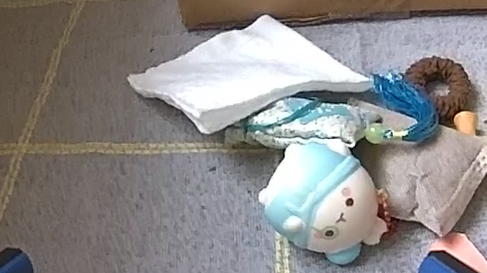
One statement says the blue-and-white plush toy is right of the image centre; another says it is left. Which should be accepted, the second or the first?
the first
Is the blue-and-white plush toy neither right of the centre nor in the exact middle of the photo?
no
